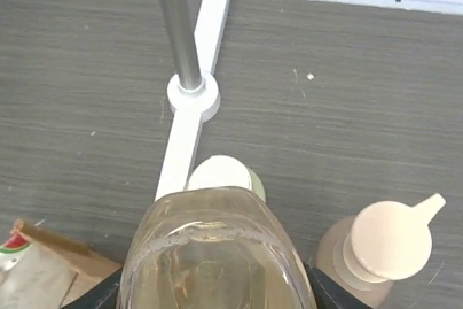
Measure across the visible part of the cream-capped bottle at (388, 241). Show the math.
True size ≈ 4.7 cm
Opposite edges: (360, 213), (418, 271)
Size in the image = √((418 − 360)² + (271 − 213)²) = 82 px
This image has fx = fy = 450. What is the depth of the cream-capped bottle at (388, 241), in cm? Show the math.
Depth = focal length × true size / size in the image = 450 × 4.7 / 82 = 25.8 cm
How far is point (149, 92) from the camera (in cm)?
52.9
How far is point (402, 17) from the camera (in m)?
0.532
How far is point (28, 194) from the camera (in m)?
0.507
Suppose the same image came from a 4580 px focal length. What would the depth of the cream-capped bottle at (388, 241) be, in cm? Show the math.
Depth = focal length × true size / size in the image = 4580 × 4.7 / 82 = 262.5 cm
